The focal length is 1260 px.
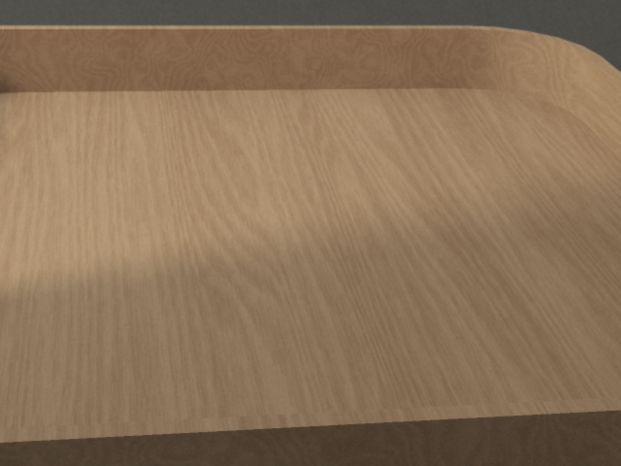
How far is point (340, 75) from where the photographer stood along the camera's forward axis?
52.7cm

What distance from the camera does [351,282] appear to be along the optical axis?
36.7 centimetres

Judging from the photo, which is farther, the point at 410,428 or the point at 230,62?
the point at 230,62

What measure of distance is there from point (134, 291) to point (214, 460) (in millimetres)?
113

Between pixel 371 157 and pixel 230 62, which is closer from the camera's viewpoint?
pixel 371 157

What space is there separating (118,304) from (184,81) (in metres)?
0.187

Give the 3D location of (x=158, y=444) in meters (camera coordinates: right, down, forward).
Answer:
(-0.030, 0.042, 0.248)

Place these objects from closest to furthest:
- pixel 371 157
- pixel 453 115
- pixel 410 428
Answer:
pixel 410 428, pixel 371 157, pixel 453 115

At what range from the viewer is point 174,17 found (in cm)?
63.1

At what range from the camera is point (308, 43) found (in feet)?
1.701

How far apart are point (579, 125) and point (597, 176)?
0.054 meters

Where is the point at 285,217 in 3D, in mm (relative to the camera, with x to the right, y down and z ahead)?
(-8, -5, 407)

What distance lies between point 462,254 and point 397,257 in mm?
21

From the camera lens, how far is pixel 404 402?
1.016 ft

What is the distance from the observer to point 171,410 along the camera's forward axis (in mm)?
302

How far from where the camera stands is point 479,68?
53.4 cm

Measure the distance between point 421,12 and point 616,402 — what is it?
425mm

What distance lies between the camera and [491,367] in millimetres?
327

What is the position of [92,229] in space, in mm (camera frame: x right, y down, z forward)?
(-68, -1, 393)

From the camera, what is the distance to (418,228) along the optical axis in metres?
0.404

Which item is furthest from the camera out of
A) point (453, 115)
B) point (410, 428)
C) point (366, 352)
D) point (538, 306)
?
point (453, 115)

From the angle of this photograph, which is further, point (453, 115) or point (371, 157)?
point (453, 115)
